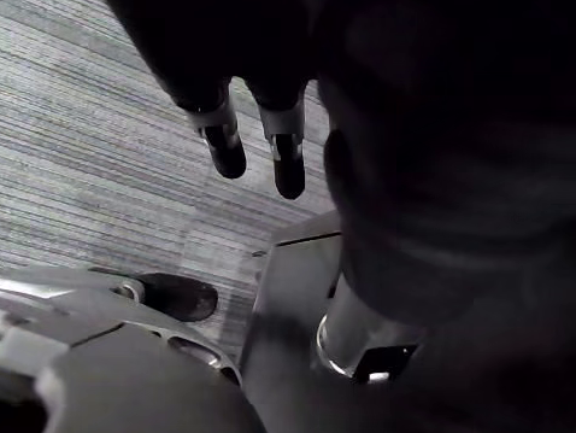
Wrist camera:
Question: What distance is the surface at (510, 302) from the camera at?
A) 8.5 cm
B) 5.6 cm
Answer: A

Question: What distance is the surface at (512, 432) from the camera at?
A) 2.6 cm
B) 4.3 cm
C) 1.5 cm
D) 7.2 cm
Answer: D

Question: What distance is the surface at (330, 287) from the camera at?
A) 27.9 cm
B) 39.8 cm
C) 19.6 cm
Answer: C

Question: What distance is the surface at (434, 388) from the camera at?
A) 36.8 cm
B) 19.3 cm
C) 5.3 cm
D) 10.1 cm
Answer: D

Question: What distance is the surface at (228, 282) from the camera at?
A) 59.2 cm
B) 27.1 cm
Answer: A

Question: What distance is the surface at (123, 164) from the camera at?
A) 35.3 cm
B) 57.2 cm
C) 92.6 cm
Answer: B

